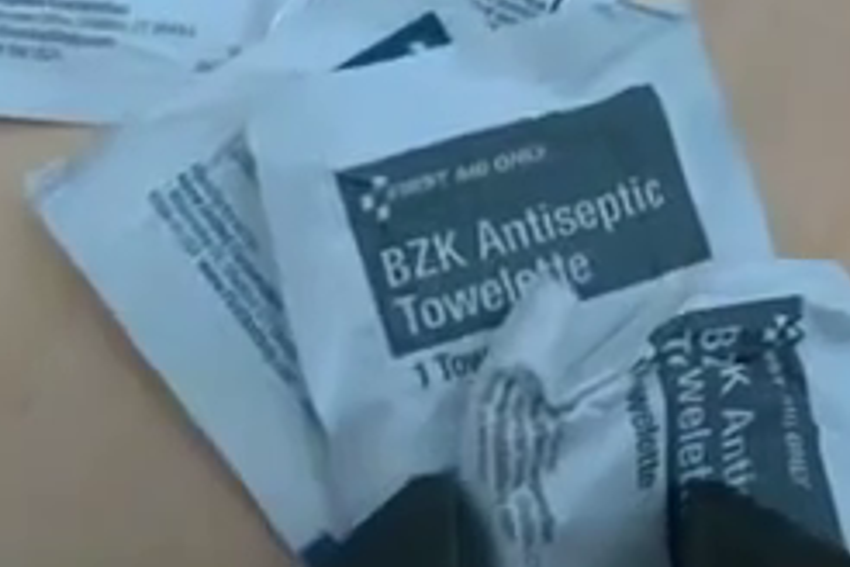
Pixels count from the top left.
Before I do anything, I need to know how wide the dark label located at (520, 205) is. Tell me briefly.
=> Looks like 1.7 cm.
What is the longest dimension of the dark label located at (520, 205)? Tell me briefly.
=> Estimated 3.5 cm.
